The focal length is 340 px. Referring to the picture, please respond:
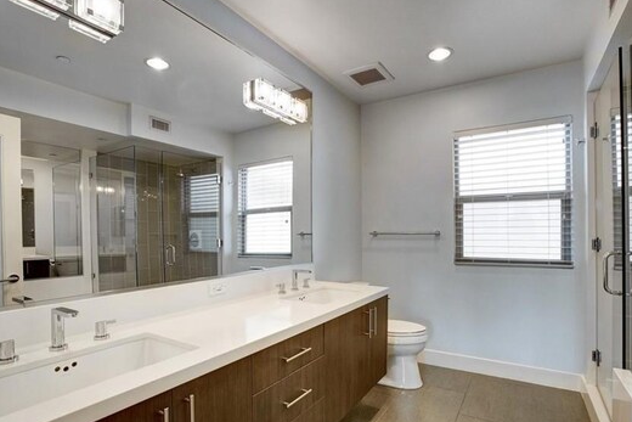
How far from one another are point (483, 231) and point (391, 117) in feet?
4.53

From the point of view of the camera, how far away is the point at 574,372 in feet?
8.08

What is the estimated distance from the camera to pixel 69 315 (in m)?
1.17

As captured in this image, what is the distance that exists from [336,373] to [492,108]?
249 cm

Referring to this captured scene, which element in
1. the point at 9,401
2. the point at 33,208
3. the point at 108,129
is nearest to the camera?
the point at 9,401

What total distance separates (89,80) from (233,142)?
83cm

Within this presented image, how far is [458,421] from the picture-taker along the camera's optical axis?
82.2 inches

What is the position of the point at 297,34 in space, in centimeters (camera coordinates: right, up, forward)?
(-12, 117, 233)

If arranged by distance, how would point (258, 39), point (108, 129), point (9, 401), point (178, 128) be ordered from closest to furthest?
point (9, 401) < point (108, 129) < point (178, 128) < point (258, 39)

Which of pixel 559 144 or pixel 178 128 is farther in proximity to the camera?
pixel 559 144

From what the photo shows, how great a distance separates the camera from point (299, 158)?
2628 millimetres

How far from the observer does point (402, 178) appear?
324cm

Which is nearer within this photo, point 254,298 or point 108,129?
point 108,129

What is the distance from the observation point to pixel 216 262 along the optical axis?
6.52 ft

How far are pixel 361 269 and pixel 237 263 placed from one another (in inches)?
64.2

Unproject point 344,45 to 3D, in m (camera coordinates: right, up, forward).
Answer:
(0.21, 1.16, 2.43)

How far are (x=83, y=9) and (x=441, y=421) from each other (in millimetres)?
2840

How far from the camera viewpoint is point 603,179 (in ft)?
7.37

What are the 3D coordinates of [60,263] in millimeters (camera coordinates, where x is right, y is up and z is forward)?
(-984, -205, 1333)

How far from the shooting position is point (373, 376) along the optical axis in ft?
6.96

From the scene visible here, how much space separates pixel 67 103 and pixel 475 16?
86.6 inches

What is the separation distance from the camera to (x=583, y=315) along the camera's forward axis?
2444 millimetres
